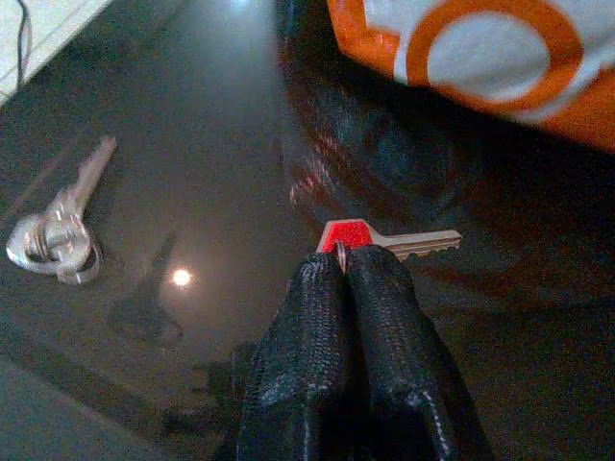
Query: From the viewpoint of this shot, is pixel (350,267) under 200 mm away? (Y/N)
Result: Y
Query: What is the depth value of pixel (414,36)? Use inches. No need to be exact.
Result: It's roughly 6 in from the lens.
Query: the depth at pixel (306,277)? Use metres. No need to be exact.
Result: About 0.08 m from the camera.
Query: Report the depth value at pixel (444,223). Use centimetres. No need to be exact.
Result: About 16 cm.
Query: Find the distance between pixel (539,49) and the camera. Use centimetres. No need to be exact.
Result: It's about 13 cm away.
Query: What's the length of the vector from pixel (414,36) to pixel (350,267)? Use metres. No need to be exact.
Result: That's roughly 0.10 m.
